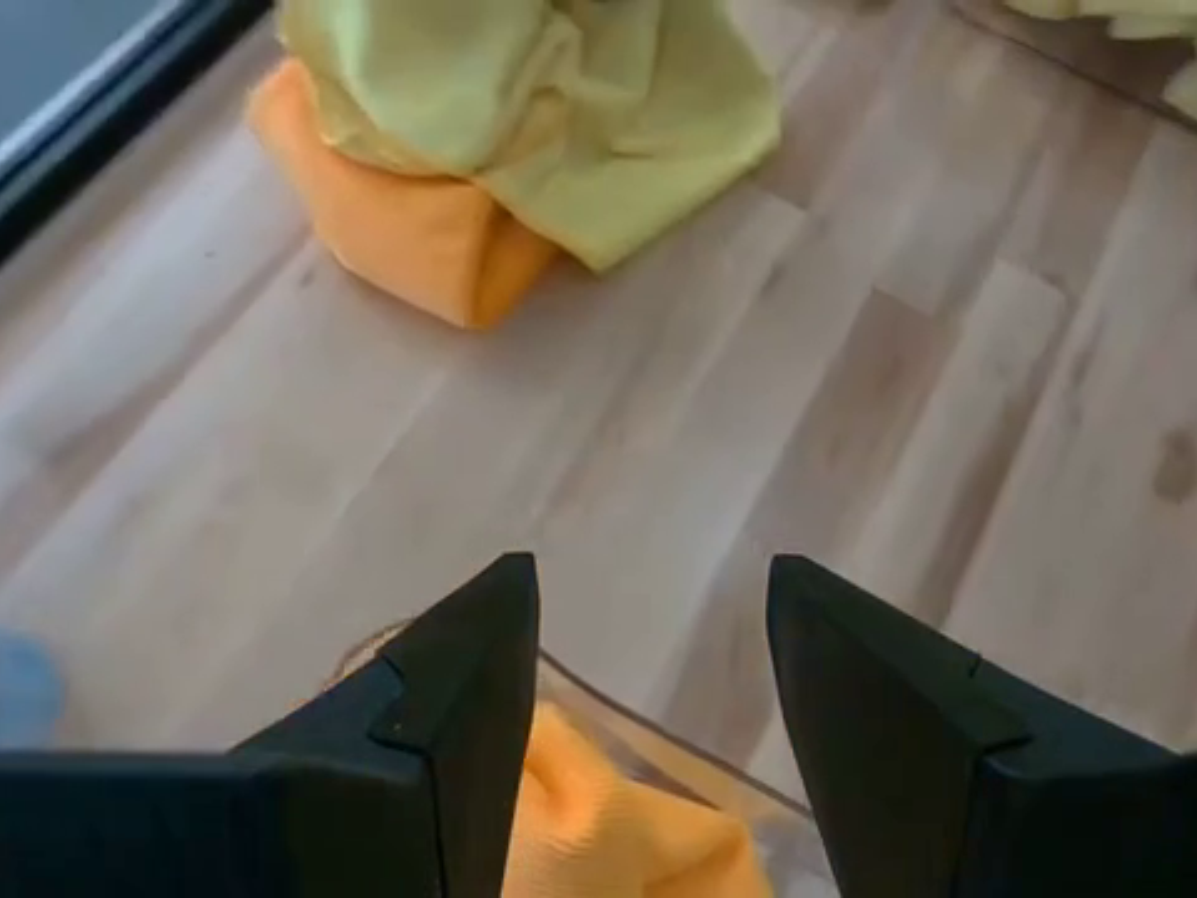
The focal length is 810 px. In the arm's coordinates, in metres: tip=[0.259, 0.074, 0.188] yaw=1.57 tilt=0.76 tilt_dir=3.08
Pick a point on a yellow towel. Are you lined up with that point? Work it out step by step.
Yellow towel: at (592, 103)
Where the gripper would land if lowered vertically: (587, 728)
Gap right in the picture ≈ -0.001 m
Gap up in the picture ≈ 0.241 m
Picture right, in the arm's axes = (cos(yaw), sin(yaw)) = (cos(1.57), sin(1.57)) = (0.001, 1.000)
Picture up, in the arm's axes = (-sin(yaw), cos(yaw)) = (-1.000, 0.001)
Move = gap right × picture right + gap up × picture up = -0.001 × (0.001, 1.000) + 0.241 × (-1.000, 0.001) = (-0.241, -0.001) m
New position = tip + move = (0.259, 0.074) + (-0.241, -0.001) = (0.018, 0.073) m
Length of the move = √((-0.241)² + (-0.001)²) = 0.241 m
Lined up (within 0.02 m)? 0.241 ≥ 0.02, so no
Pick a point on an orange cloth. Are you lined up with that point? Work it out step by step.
Orange cloth: at (420, 233)
Where the gripper would land if lowered vertically: (587, 728)
Gap right in the picture ≈ -0.068 m
Gap up in the picture ≈ 0.178 m
Picture right, in the arm's axes = (cos(yaw), sin(yaw)) = (cos(1.57), sin(1.57)) = (0.001, 1.000)
Picture up, in the arm's axes = (-sin(yaw), cos(yaw)) = (-1.000, 0.001)
Move = gap right × picture right + gap up × picture up = -0.068 × (0.001, 1.000) + 0.178 × (-1.000, 0.001) = (-0.178, -0.068) m
New position = tip + move = (0.259, 0.074) + (-0.178, -0.068) = (0.081, 0.006) m
Length of the move = √((-0.178)² + (-0.068)²) = 0.191 m
Lined up (within 0.02 m)? 0.191 ≥ 0.02, so no
